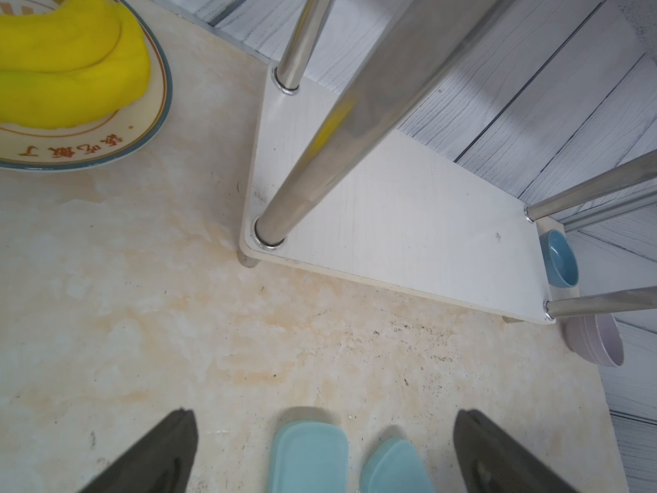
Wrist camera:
how far away is the spot at pixel x=194, y=16 from the camera in this shot
A. 340 millimetres
B. 202 millimetres
A. 340 millimetres
Need depth of the spot at pixel x=15, y=98 from the camera.
A. 83 millimetres
B. 174 millimetres
B. 174 millimetres
What's the distance to the spot at pixel x=233, y=424 from the camera position?
A. 1048 millimetres
B. 229 millimetres
C. 107 millimetres
D. 491 millimetres
B. 229 millimetres
Which is more close to camera, the spot at pixel x=125, y=137 or the spot at pixel x=366, y=405?
A. the spot at pixel x=125, y=137
B. the spot at pixel x=366, y=405
A. the spot at pixel x=125, y=137
Of the spot at pixel x=509, y=431 and the spot at pixel x=448, y=67, is the latter farther from the camera?
A. Yes
B. No
B. No
